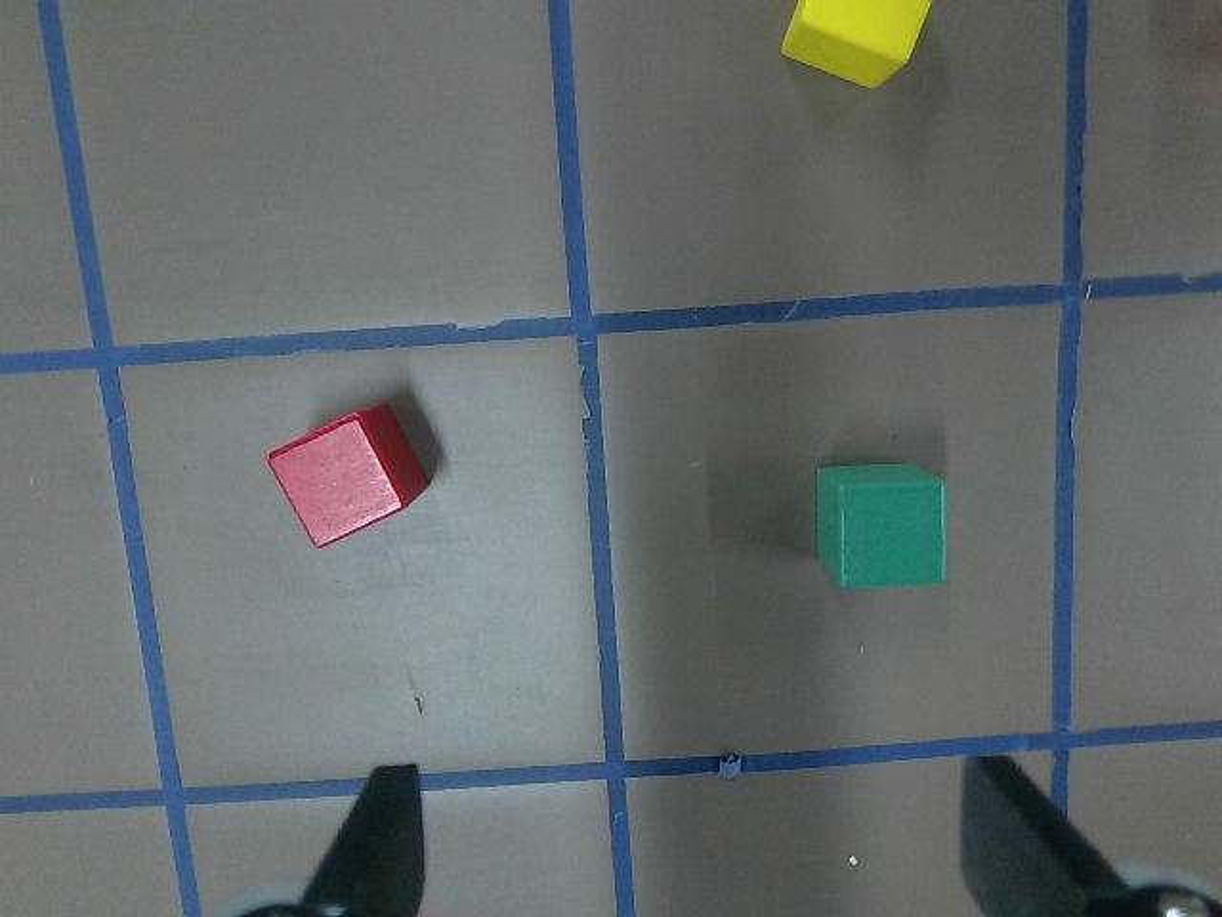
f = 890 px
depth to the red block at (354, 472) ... 40 centimetres
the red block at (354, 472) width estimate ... 6 centimetres
